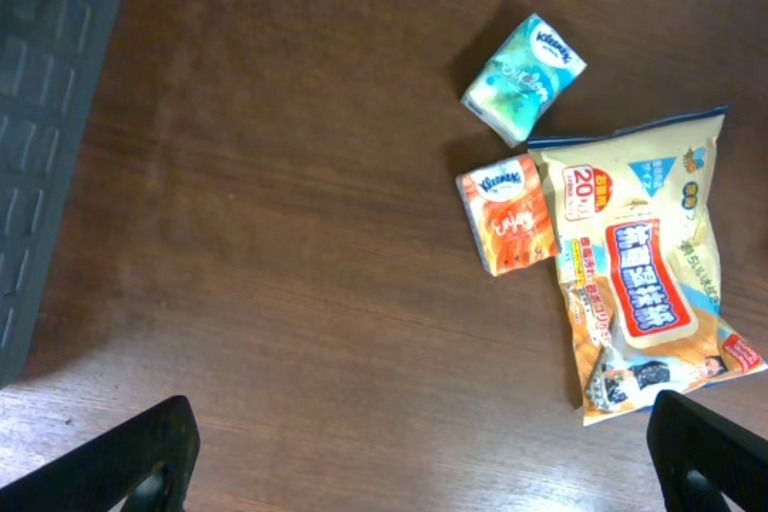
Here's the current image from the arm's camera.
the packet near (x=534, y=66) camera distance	0.32 m
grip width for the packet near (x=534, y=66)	0.05 m
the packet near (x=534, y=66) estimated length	0.08 m
